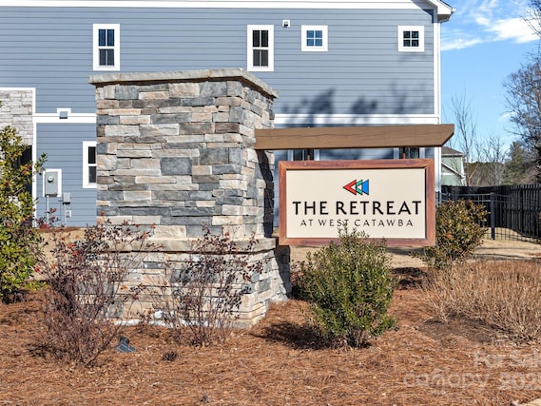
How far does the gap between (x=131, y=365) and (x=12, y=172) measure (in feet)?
12.9

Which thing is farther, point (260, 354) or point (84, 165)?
point (84, 165)

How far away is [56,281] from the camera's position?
6.32 m

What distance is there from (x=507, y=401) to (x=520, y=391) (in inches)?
9.8

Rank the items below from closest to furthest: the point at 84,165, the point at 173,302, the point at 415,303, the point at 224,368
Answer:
the point at 224,368, the point at 173,302, the point at 415,303, the point at 84,165

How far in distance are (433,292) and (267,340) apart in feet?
8.45

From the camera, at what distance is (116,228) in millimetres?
7679

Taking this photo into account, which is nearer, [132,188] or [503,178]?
[132,188]

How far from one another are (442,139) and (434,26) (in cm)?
1310

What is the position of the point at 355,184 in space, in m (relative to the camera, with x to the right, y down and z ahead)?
(1.00, -0.21, 7.94)

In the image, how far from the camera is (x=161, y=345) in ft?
21.8

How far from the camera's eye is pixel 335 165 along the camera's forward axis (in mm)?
7969

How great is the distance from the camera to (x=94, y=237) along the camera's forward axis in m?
7.22

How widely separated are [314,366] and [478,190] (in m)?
21.6

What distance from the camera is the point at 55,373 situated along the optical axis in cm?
572

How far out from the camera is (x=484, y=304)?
22.7ft

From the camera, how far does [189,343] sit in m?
6.57

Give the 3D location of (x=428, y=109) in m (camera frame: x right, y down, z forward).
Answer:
(4.65, -2.74, 19.80)

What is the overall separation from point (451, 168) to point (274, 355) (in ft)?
133

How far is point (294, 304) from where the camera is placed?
8.49m

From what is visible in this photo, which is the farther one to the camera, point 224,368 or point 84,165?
point 84,165

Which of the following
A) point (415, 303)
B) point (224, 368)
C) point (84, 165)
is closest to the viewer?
point (224, 368)

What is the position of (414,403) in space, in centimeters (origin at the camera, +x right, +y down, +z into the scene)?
(102, 142, 477)
